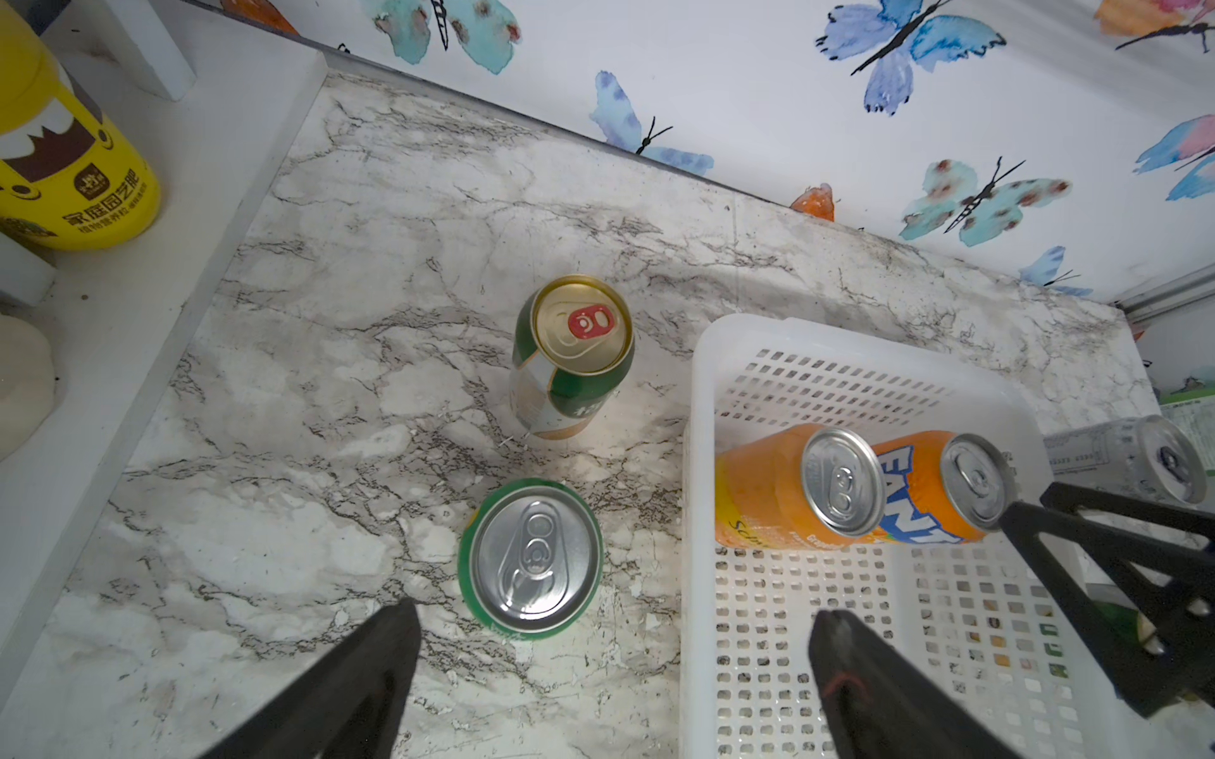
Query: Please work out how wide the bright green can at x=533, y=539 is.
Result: 59 mm
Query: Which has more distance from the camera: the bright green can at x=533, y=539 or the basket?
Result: the basket
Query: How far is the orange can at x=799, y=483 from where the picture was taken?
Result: 214 mm
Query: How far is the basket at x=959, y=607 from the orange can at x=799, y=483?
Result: 205 mm
